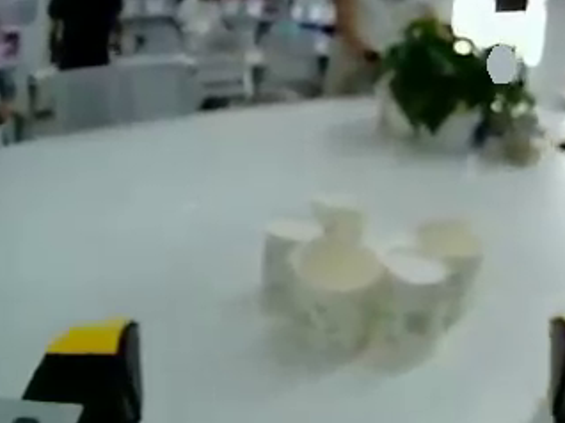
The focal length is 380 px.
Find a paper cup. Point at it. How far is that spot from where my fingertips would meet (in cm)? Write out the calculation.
Where the fingertips would meet: pixel (326, 309), depth ≈ 12.4 cm
Paper cup: pixel (338, 276), depth ≈ 27.9 cm
Forward = object depth - fingertip depth = 27.9 - 12.4 = 15.5 cm
Right of the fingertips ≈ 0.6 cm
Down from the fingertips ≈ 3.5 cm
Straight-line distance = √(forward² + right² + down²) = √(15.5² + 0.6² + 3.5²) = 15.9 cm
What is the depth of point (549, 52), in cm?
460.2
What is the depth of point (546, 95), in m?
4.741
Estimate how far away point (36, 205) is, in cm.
46.6
